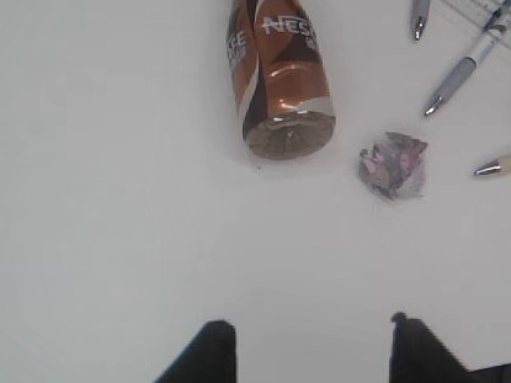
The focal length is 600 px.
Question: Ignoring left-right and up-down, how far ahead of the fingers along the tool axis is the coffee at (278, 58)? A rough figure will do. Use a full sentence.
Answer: The approach depth from the fingertips to the coffee at (278, 58) is about 255 mm.

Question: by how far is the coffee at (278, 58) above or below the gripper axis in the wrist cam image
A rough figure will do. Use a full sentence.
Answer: The gripper-frame vertical offset from the gripper line to the coffee at (278, 58) comes out to 25 mm up.

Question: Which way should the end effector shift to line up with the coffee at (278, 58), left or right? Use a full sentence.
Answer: The coffee at (278, 58) is positioned to the gripper's left.

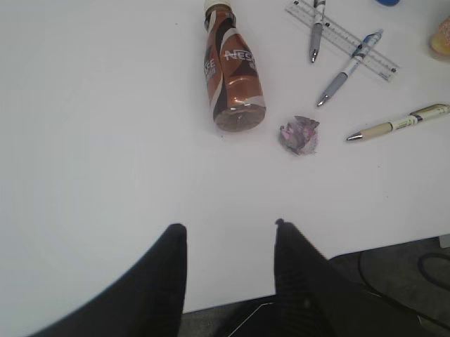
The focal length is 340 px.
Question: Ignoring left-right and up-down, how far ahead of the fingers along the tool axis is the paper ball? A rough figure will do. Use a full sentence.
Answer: The approach depth from the fingertips to the paper ball is about 258 mm.

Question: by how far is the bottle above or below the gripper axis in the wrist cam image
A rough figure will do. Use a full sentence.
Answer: The gripper-frame vertical offset from the gripper line to the bottle comes out to 28 mm up.

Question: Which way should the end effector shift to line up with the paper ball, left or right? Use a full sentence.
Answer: The paper ball is positioned to the gripper's right.

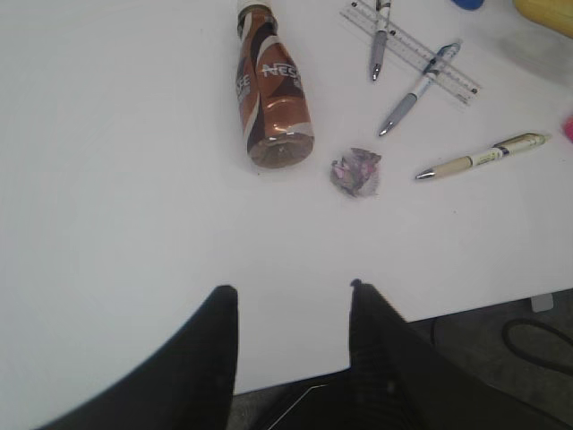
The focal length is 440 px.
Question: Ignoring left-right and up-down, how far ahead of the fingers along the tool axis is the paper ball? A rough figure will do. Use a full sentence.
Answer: The approach depth from the fingertips to the paper ball is about 260 mm.

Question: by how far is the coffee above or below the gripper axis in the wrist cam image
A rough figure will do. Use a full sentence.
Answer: The gripper-frame vertical offset from the gripper line to the coffee comes out to 22 mm up.

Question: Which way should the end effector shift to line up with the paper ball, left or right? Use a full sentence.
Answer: The paper ball is positioned to the gripper's right.

